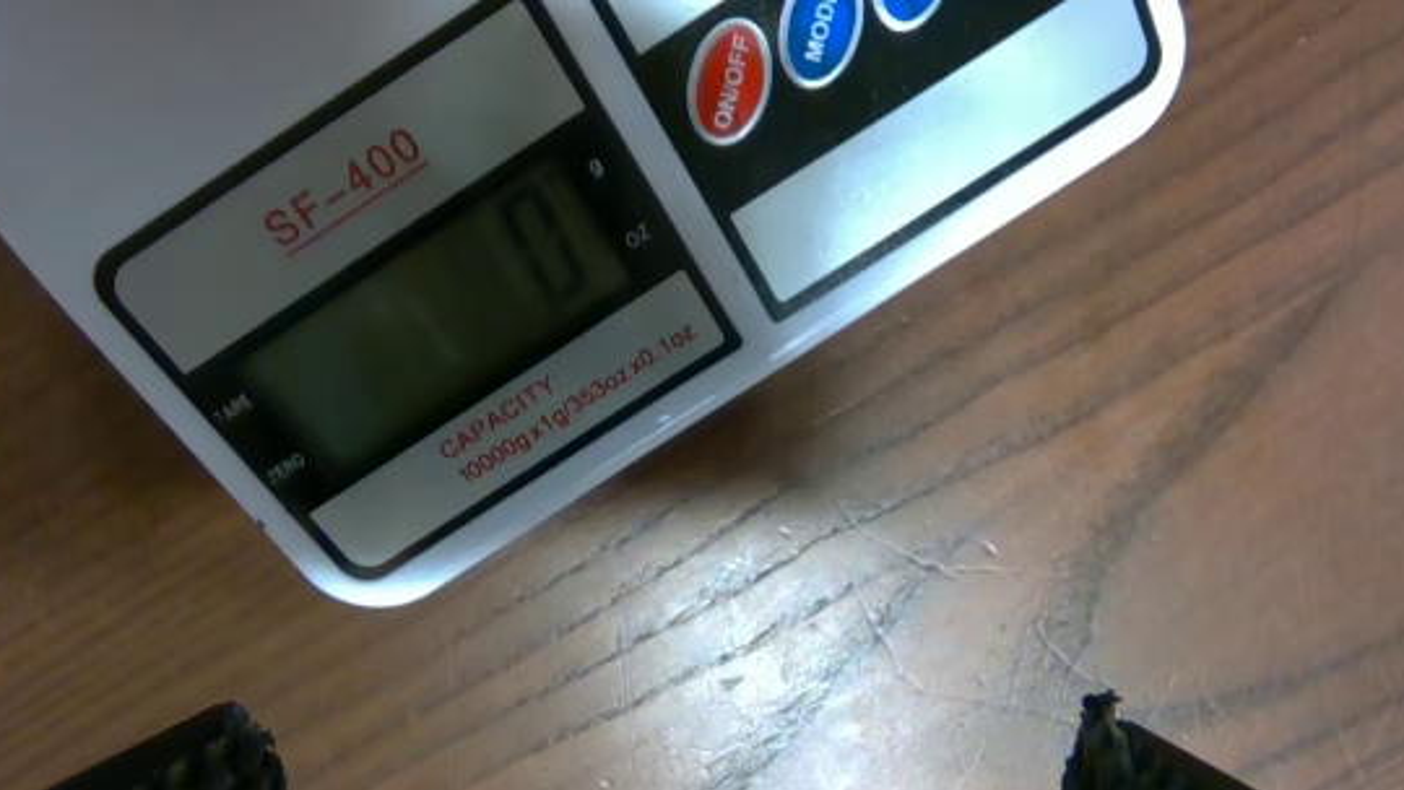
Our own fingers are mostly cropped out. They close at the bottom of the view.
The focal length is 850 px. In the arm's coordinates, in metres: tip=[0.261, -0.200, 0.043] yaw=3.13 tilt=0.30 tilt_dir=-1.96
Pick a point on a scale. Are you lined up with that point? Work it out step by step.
Scale: pixel (440, 235)
Going straight down, the gripper lands at: (638, 604)
Gap right in the picture ~ -0.028 m
Gap up in the picture ~ 0.061 m
Picture right, in the arm's axes = (cos(yaw), sin(yaw)) = (cos(3.13), sin(3.13)) = (-1.000, 0.012)
Picture up, in the arm's axes = (-sin(yaw), cos(yaw)) = (-0.012, -1.000)
Move = gap right * picture right + gap up * picture up = -0.028 * (-1.000, 0.012) + 0.061 * (-0.012, -1.000) = (0.027, -0.061) m
Target = tip + move = (0.261, -0.200) + (0.027, -0.061) = (0.288, -0.261) m
Length of the move = sqrt(0.027**2 + (-0.061)**2) = 0.067 m
Lined up (within 0.02 m)? 0.067 >= 0.02, so no
